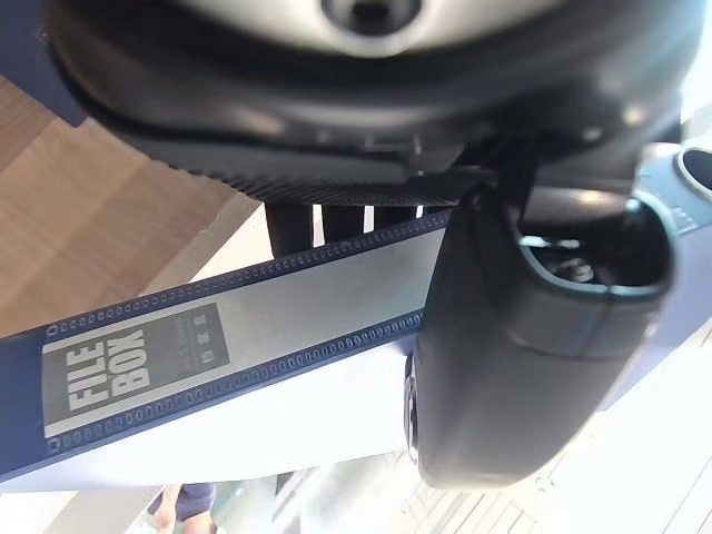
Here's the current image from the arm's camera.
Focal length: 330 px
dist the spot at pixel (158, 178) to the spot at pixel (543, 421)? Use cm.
63.0 centimetres
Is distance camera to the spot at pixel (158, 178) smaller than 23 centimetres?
Nope
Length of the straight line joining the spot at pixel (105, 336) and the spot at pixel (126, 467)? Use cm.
3.5 centimetres
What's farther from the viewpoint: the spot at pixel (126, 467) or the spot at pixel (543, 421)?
The spot at pixel (126, 467)
